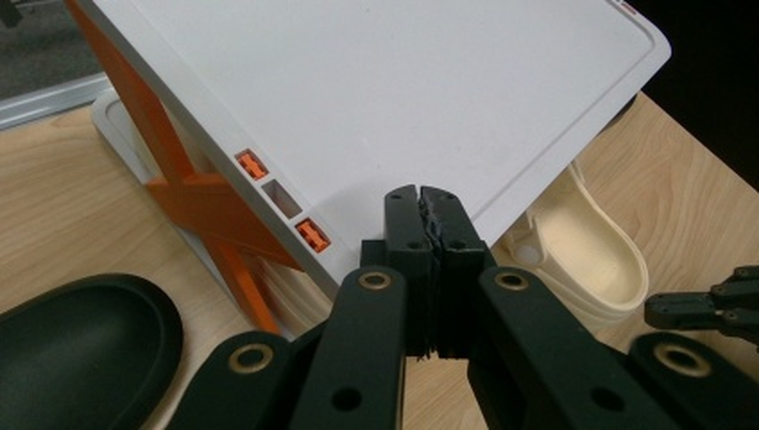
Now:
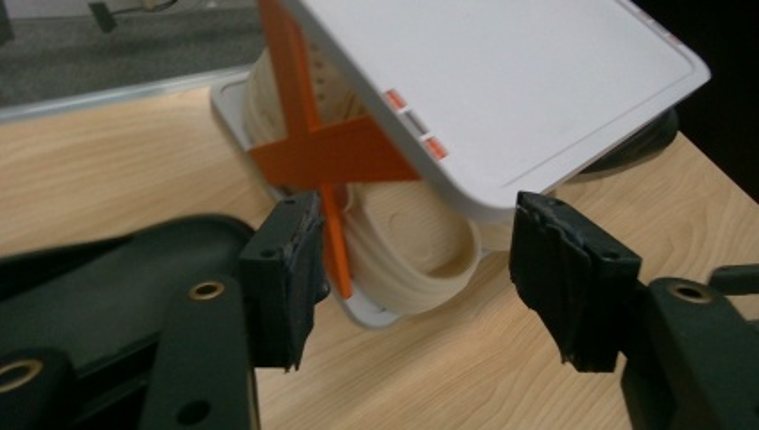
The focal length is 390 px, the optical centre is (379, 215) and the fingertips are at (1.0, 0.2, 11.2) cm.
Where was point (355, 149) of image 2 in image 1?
[232, 214]
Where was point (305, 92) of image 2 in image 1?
[165, 135]
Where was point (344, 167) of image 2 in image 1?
[233, 230]
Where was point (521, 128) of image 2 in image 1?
[440, 171]
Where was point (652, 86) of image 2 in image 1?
[607, 77]
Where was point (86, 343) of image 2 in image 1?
out of view
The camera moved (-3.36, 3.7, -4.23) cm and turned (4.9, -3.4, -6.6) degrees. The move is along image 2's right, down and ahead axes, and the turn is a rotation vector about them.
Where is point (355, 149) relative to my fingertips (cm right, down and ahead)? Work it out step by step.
Same point in image 1: (232, 214)
Lens distortion: small
Corrected for the turn = (232, 214) rotated by (-4.9, 3.4, 6.6) degrees = (257, 232)
Shift in x = 257 − 355 = -98 px
Pixels from centre = 257 − 379 = -122 px
Depth = (focal length × move right − pixels from centre × move ahead) / shift = (390 × (-3.36) − (-122) × (-4.23)) / (-98) = (-1310.4 − 516.06) / (-98) = -1826.46 / (-98) = 18.6 cm
Right of the camera = (x − centre x) × depth / focal length = (355 − 379) × 18.6 / 390 = -1.1 cm
Down from the camera = (y − centre y) × depth / focal length = (149 − 215) × 18.6 / 390 = -3.1 cm
Offset = (right, down, depth) − fingertips = (-1.1, -3.1, 18.6) − (1.0, 0.2, 11.2) = (-2.1, -3.3, 7.4) cm
Between the fingers? no
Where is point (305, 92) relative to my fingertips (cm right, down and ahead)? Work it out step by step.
Same point in image 1: (165, 135)
Lens distortion: small
Corrected for the turn = (165, 135) rotated by (-4.9, 3.4, 6.6) degrees = (205, 149)
Shift in x = 205 − 305 = -100 px
Pixels from centre = 205 − 379 = -174 px
Depth = (focal length × move right − pixels from centre × move ahead) / shift = (390 × (-3.36) − (-174) × (-4.23)) / (-100) = (-1310.4 − 736.02) / (-100) = -2046.42 / (-100) = 20.5 cm
Right of the camera = (x − centre x) × depth / focal length = (305 − 379) × 20.5 / 390 = -3.9 cm
Down from the camera = (y − centre y) × depth / focal length = (92 − 215) × 20.5 / 390 = -6.5 cm
Offset = (right, down, depth) − fingertips = (-3.9, -6.5, 20.5) − (1.0, 0.2, 11.2) = (-4.9, -6.7, 9.3) cm
Between the fingers? no
